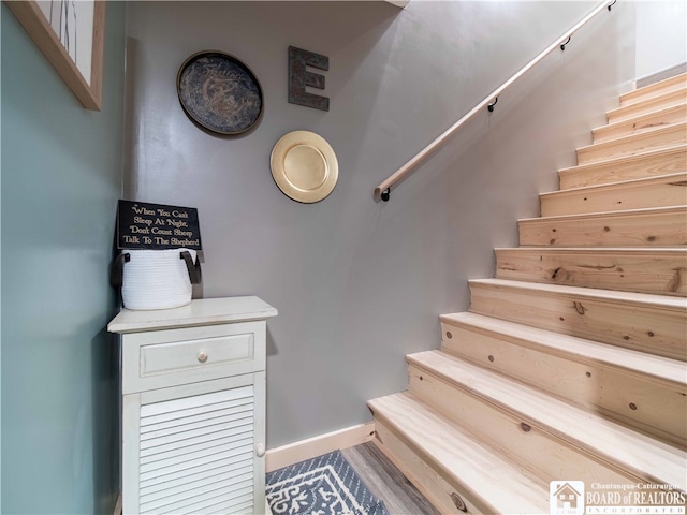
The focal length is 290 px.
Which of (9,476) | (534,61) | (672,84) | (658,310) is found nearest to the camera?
(9,476)

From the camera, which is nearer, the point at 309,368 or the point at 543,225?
the point at 309,368

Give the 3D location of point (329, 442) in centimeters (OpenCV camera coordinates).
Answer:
(-7, 86, 137)

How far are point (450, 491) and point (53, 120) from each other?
1.52 m

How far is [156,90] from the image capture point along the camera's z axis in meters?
1.06

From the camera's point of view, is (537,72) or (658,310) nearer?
(658,310)

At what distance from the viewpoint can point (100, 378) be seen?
0.86 meters

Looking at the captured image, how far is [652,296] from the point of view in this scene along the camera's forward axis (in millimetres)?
1169

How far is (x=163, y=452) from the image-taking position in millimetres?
835

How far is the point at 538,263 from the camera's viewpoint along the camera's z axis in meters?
1.67

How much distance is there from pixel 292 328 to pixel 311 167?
72 cm

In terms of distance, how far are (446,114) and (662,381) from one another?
1.48 m

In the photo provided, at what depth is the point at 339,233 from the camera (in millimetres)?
1396

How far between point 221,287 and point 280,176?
20.4 inches

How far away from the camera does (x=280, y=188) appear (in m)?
1.26

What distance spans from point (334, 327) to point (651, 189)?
178 centimetres

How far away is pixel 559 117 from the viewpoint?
2.14m

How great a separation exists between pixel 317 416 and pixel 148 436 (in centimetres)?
73

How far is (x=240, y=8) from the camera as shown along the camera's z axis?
1.19 meters

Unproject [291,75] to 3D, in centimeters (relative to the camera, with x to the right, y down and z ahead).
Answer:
(-23, -79, 128)

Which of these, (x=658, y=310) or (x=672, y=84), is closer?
(x=658, y=310)

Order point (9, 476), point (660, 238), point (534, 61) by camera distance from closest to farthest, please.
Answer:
1. point (9, 476)
2. point (660, 238)
3. point (534, 61)

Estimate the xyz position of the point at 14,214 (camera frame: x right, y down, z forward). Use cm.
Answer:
(-50, -7, 45)
